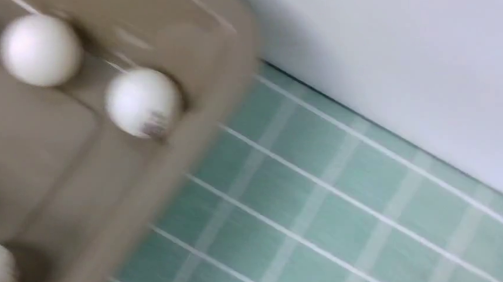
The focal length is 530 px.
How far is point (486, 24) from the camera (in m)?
0.216
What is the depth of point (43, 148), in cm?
31.9
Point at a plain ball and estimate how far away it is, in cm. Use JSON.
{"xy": [142, 97], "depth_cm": 28.9}
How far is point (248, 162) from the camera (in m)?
0.335
